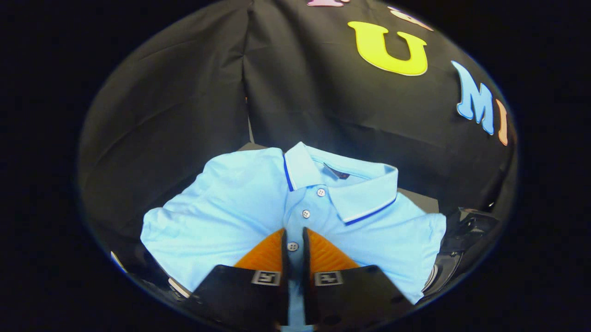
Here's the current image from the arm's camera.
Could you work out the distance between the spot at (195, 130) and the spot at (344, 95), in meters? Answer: 0.582 meters
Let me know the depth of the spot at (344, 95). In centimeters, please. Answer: 46.4 centimeters
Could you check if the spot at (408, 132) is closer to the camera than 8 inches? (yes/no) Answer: No
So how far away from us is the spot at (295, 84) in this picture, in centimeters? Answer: 48.8 centimeters
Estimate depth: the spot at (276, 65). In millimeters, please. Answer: 436 millimeters
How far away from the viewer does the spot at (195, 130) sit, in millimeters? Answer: 449 millimeters
